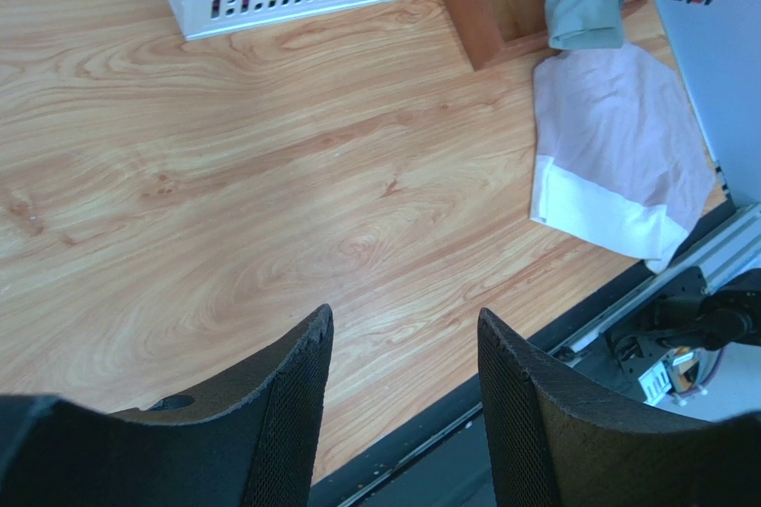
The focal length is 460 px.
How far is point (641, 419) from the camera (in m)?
0.06
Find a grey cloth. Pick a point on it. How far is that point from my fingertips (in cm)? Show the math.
Where the fingertips would meet: pixel (404, 316), depth: about 14.9 cm
Grey cloth: pixel (573, 30), depth: about 46.4 cm
Ahead = object depth - fingertip depth = 46.4 - 14.9 = 31.5 cm
Right of the fingertips: about 17.1 cm
Down from the fingertips: about -25.1 cm
Straight-line distance = sqrt(ahead^2 + right^2 + down^2) = sqrt(31.5^2 + 17.1^2 + (-25.1)^2) = 43.8 cm
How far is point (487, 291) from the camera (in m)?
0.48
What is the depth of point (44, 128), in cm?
32.6
